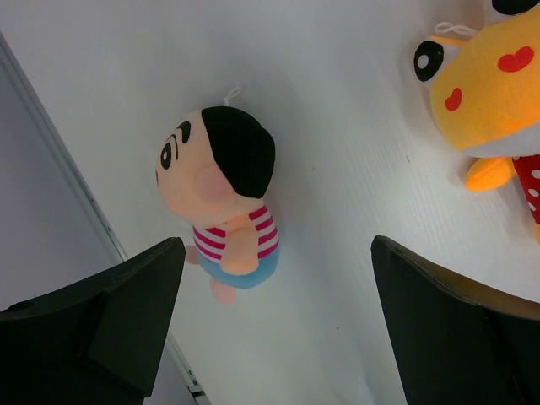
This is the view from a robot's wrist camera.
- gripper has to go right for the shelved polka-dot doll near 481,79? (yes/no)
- Yes
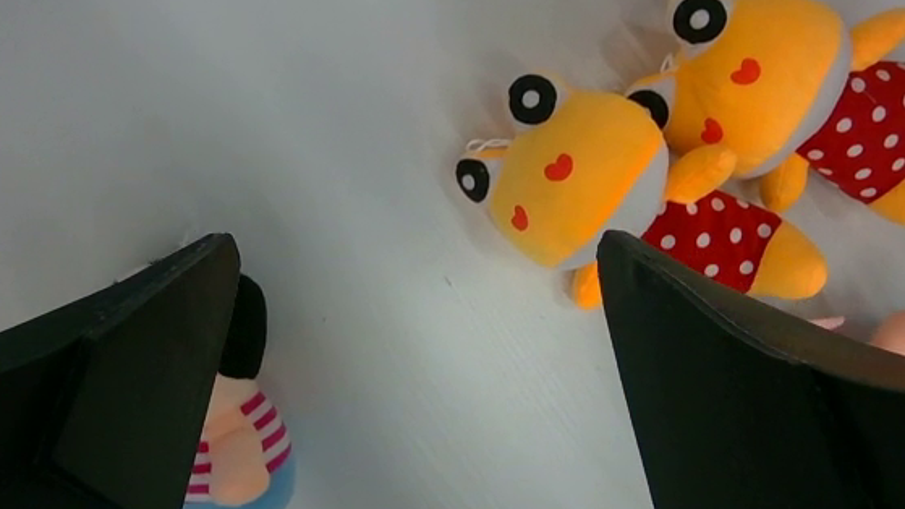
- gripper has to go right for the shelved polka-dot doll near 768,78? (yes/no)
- Yes
